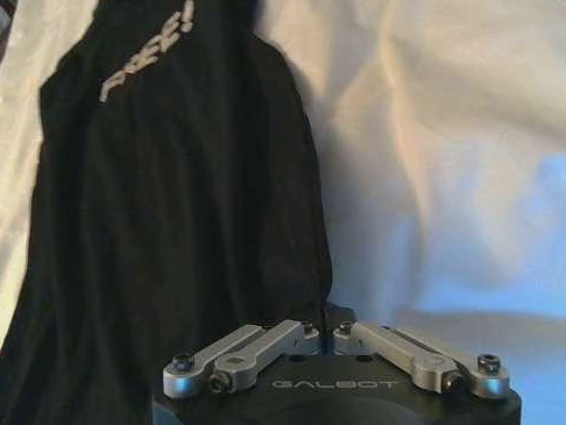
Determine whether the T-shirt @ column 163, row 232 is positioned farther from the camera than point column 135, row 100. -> No.
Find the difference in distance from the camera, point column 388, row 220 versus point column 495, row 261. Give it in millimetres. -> 42 millimetres.
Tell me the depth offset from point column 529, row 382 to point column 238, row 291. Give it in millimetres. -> 92 millimetres.
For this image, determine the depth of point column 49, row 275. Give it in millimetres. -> 469 millimetres.
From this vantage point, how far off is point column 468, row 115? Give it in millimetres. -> 259 millimetres.
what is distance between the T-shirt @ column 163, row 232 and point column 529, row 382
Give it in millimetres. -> 283 millimetres.
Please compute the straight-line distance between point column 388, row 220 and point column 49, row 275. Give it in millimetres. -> 365 millimetres.
